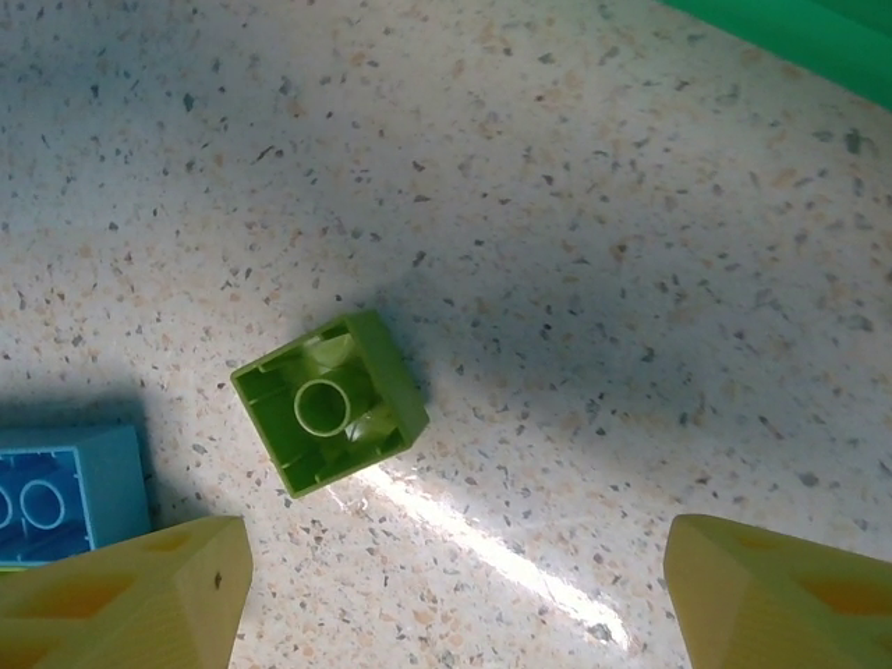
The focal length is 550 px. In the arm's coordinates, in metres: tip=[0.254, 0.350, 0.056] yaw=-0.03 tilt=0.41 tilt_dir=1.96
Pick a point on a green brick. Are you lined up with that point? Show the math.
Green brick: pixel (332, 400)
Where the gripper would land: (485, 461)
Error right in the picture ≈ -0.036 m
Error up in the picture ≈ 0.018 m
Picture right, in the arm's axes = (cos(yaw), sin(yaw)) = (cos(-0.03), sin(-0.03)) = (1.000, -0.030)
Picture up, in the arm's axes = (-sin(yaw), cos(yaw)) = (0.030, 1.000)
Move = error right × picture right + error up × picture up = -0.036 × (1.000, -0.030) + 0.018 × (0.030, 1.000) = (-0.035, 0.019) m
New position = tip + move = (0.254, 0.350) + (-0.035, 0.019) = (0.219, 0.369) m
Distance to move = √((-0.035)² + 0.019²) = 0.040 m
Lined up (within 0.02 m)? 0.040 ≥ 0.02, so no
